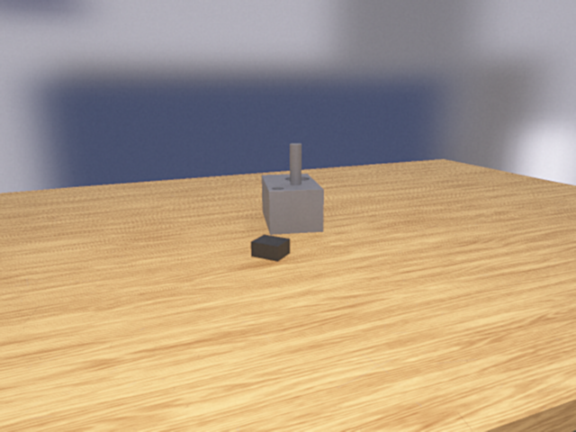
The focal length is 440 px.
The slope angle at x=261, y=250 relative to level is 90°.
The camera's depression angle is 16°.
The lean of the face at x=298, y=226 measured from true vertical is 0°.
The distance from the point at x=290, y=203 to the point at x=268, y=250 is 10.8 cm.
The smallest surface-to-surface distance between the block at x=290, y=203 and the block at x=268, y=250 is 5.7 cm.
